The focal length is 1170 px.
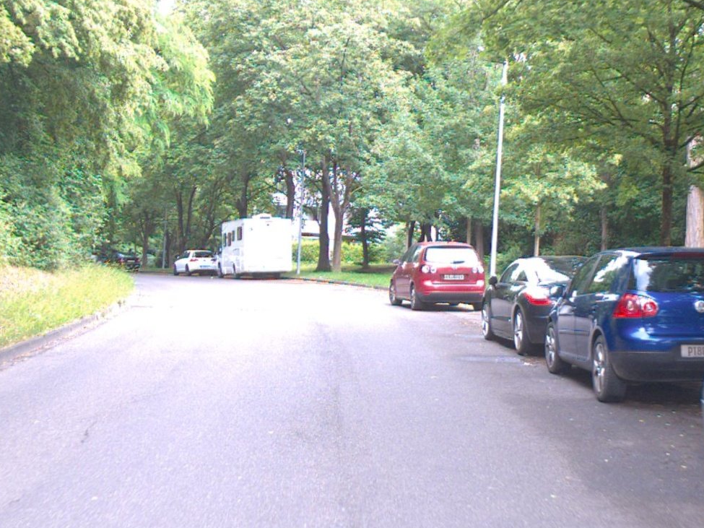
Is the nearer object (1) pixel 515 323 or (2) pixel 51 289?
(1) pixel 515 323

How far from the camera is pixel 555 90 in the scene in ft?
72.2

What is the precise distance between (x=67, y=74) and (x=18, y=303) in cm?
1043

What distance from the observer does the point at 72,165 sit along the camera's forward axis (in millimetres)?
32206

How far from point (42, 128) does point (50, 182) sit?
150 cm

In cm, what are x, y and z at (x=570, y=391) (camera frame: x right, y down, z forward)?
(232, 129, 1227)

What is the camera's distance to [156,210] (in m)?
78.4

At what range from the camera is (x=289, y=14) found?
60.3 metres

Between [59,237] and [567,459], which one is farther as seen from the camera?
[59,237]

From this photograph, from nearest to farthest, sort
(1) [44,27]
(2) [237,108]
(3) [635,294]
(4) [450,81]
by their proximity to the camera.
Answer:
1. (3) [635,294]
2. (1) [44,27]
3. (4) [450,81]
4. (2) [237,108]

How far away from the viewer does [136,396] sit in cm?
1196

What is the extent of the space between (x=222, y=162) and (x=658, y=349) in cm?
4424

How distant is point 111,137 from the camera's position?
28.6 meters

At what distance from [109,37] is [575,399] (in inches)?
636

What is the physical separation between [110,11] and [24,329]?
32.2 ft

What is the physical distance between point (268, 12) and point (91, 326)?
34.3 m

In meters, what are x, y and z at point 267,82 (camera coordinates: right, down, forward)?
(-3.56, -7.34, 49.77)

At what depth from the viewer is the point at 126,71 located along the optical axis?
87.3ft

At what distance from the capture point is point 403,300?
1163 inches

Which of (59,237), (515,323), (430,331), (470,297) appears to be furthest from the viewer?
(59,237)

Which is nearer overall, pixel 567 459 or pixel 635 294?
pixel 567 459

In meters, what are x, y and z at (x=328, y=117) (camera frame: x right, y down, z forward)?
(-1.02, -6.02, 50.40)

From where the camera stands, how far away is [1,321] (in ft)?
57.4
